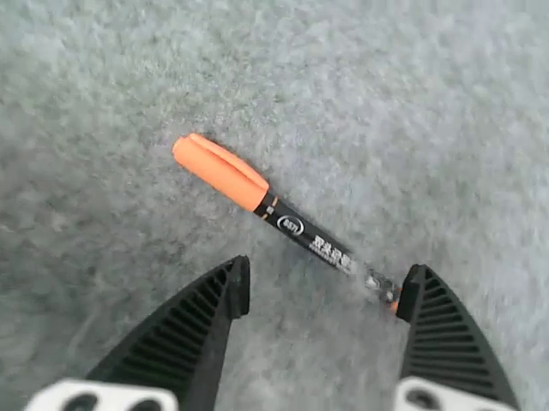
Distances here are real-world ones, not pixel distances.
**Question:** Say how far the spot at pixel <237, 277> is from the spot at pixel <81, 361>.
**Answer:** Estimated: 8.7 cm.

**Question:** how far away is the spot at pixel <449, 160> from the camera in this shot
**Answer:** Around 18.1 cm.

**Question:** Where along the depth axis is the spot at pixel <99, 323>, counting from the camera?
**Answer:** Somewhere near 16.0 cm.

